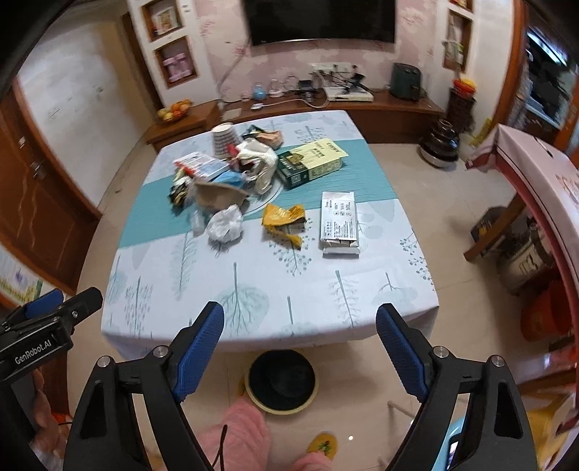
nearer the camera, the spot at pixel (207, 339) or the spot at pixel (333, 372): The spot at pixel (207, 339)
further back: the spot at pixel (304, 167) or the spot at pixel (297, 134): The spot at pixel (297, 134)
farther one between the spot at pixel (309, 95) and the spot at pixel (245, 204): The spot at pixel (309, 95)
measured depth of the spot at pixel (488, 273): 93 centimeters
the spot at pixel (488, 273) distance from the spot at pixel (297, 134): 124 centimeters
